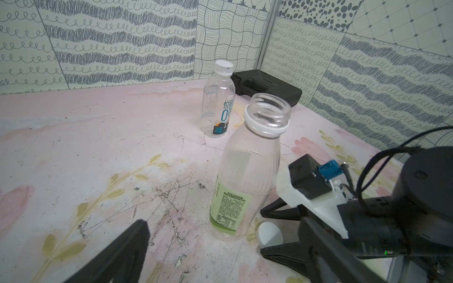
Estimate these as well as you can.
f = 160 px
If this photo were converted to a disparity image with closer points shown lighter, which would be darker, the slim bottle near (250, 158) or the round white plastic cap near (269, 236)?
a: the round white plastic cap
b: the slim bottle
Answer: a: the round white plastic cap
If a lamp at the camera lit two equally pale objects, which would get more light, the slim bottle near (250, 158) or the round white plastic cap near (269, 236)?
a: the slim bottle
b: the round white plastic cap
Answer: a: the slim bottle
